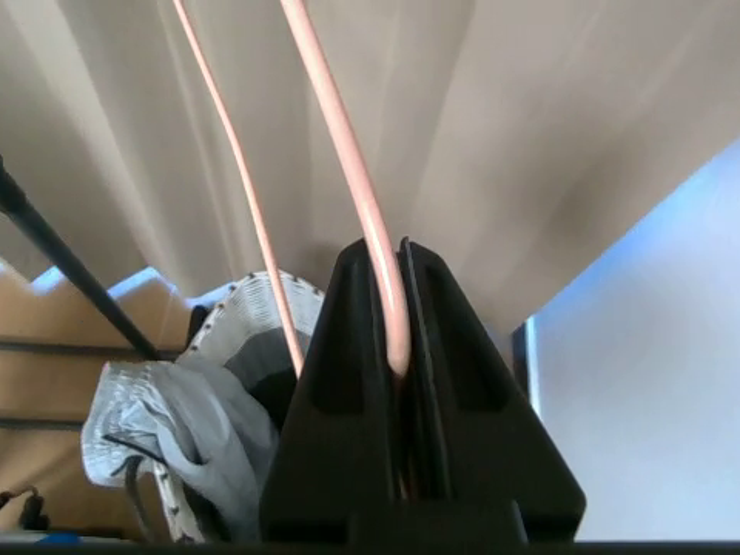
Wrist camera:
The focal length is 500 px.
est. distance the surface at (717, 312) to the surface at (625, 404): 21.3 centimeters
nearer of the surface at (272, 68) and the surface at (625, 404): the surface at (272, 68)
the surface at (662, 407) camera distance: 68.1 centimeters
